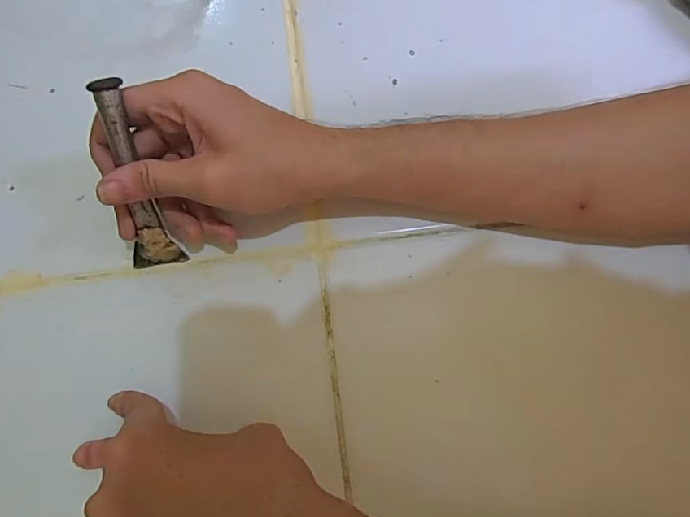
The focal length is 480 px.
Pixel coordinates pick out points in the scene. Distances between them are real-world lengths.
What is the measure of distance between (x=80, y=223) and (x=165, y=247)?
64mm

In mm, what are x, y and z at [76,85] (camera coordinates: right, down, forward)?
(-190, -123, 344)

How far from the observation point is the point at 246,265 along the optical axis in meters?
0.30

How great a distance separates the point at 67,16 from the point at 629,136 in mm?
386

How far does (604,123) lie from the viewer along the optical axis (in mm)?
266

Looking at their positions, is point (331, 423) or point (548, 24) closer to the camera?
point (331, 423)

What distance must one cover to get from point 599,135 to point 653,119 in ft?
0.10

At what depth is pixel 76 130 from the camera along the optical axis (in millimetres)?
336

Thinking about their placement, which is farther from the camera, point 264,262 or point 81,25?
point 81,25

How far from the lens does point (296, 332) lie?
0.951 ft

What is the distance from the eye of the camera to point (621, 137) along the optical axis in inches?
10.22

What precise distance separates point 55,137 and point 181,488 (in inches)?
10.78

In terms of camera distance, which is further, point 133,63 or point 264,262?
point 133,63

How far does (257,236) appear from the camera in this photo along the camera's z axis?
0.31 metres

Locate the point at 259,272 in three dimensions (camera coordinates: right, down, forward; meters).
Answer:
(-0.053, 0.009, 0.300)

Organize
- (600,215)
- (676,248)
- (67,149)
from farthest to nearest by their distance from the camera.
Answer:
1. (67,149)
2. (676,248)
3. (600,215)

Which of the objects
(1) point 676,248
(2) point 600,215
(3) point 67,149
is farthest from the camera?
(3) point 67,149

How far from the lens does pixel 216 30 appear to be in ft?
1.16

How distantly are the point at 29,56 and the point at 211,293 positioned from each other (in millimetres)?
229

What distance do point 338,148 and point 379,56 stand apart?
12.1 cm

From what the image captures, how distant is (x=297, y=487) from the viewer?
6.32 inches

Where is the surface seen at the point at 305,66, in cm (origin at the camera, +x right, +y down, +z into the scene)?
(-2.8, -13.7, 34.5)

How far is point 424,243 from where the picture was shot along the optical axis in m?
0.31
